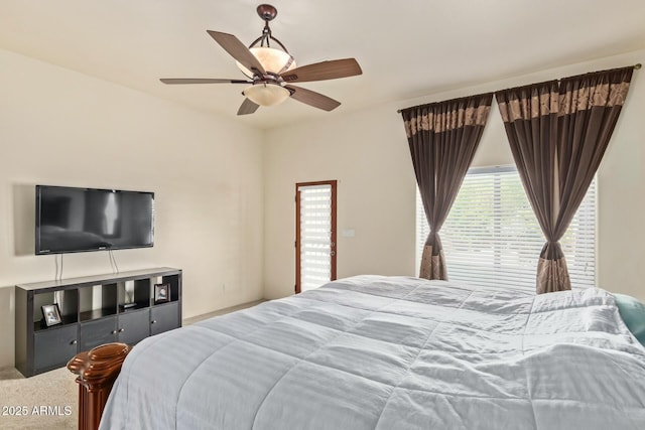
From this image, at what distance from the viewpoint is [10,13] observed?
257 centimetres

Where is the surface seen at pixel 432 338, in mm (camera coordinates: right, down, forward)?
(460, 517, 1431)

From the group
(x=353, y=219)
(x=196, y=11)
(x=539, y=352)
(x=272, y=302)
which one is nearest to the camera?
(x=539, y=352)

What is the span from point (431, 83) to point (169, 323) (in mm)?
4050

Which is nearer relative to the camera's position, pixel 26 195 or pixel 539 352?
pixel 539 352

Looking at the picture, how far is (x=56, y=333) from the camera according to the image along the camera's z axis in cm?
306

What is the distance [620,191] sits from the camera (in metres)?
3.15

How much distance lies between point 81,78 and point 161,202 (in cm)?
157

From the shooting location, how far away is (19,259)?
10.5ft

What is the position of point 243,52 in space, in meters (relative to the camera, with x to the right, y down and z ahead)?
(-0.48, -0.99, 2.10)

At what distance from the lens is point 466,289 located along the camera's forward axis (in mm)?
2408

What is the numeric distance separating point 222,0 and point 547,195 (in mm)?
3324

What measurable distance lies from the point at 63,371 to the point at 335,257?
321 cm

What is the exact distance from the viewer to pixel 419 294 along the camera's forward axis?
2271mm

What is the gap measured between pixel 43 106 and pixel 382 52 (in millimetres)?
3319

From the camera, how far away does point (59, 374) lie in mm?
2986

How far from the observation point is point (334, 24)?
2.67 meters

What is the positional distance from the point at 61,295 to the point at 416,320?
3.46m

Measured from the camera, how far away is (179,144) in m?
4.54

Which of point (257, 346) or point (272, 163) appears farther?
point (272, 163)

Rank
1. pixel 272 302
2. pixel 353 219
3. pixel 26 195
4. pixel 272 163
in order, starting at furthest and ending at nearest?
1. pixel 272 163
2. pixel 353 219
3. pixel 26 195
4. pixel 272 302

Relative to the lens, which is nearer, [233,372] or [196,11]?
[233,372]

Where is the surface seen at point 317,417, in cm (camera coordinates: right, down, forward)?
(-1, 55, 93)
